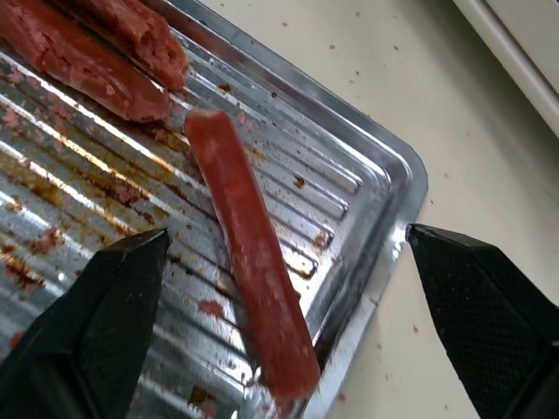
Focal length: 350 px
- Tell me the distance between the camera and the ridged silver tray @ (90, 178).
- Measured from the camera, the ridged silver tray @ (90, 178) is 11.2 cm away.
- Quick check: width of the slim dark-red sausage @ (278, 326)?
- A grasp on the slim dark-red sausage @ (278, 326) requires a jaw opening of about 1.6 cm.
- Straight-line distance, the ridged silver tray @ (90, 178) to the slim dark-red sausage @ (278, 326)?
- The straight-line distance between the ridged silver tray @ (90, 178) and the slim dark-red sausage @ (278, 326) is 7.7 cm.
